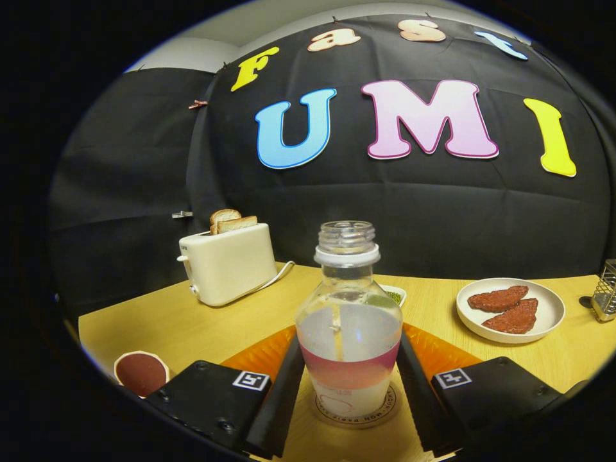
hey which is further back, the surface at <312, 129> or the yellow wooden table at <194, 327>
surface at <312, 129>
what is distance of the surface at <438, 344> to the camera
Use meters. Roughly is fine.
0.09
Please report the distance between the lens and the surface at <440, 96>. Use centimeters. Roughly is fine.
35
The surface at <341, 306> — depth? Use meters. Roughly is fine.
0.10
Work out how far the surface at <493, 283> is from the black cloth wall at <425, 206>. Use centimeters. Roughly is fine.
26
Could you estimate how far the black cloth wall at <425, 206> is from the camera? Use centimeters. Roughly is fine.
43
